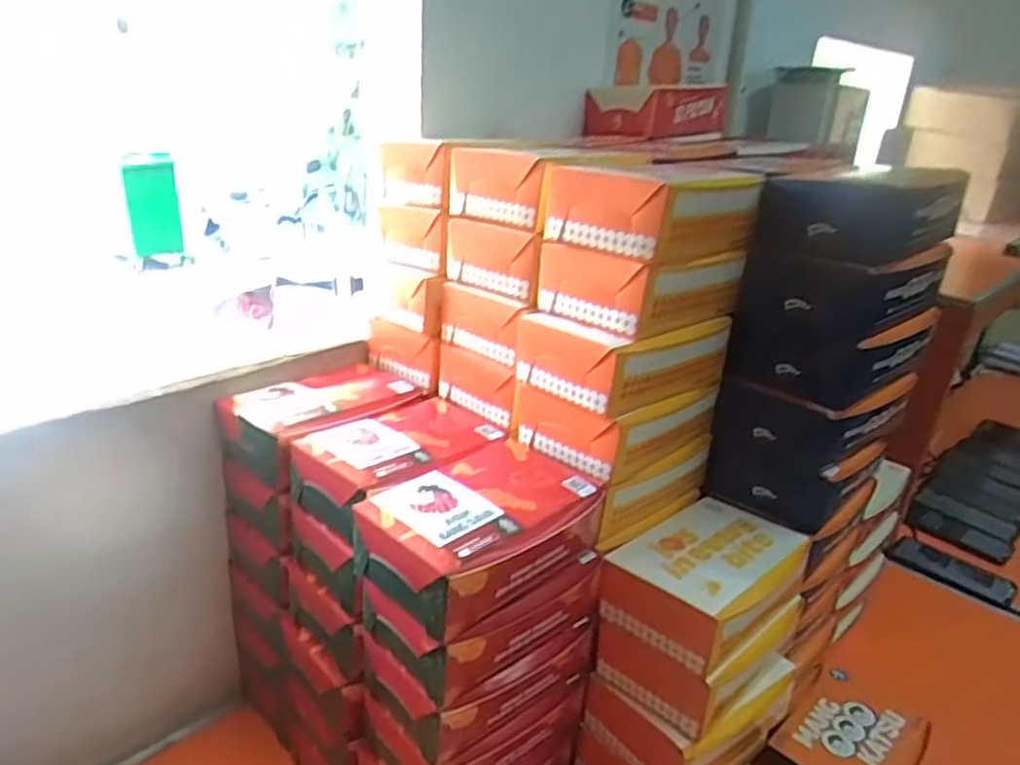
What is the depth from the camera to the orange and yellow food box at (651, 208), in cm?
60.6
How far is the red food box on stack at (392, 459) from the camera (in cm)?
65.7
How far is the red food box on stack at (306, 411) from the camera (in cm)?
71.9
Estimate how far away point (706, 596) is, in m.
0.608
